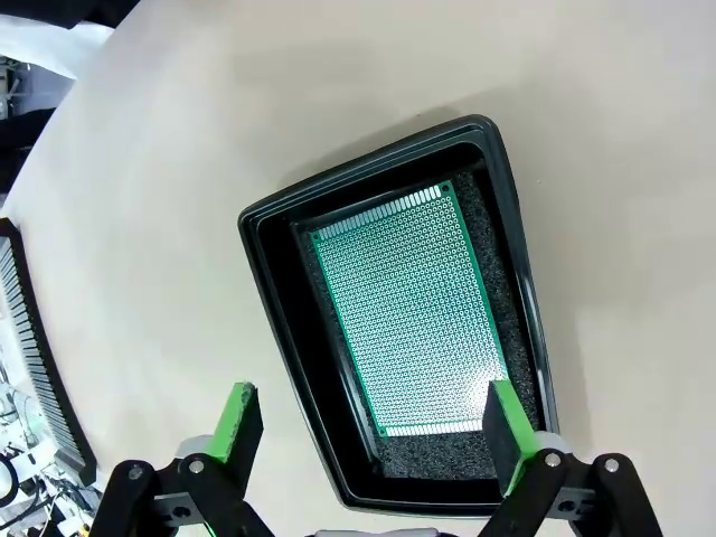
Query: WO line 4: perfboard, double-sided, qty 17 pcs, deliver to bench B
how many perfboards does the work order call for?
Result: 17 pcs
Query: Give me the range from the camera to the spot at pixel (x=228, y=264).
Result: 0.258 m
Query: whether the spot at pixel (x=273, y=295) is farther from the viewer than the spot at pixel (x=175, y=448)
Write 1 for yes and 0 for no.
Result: 0
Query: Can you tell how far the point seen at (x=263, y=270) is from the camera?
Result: 0.211 m
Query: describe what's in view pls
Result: A perforated board sits in a rectangular bin on a pale table, with two gripper fingers reaching in from the bottom edge and some wiring and equipment at the left.
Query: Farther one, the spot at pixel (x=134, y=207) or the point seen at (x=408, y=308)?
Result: The spot at pixel (x=134, y=207)
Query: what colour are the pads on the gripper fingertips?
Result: Bright green
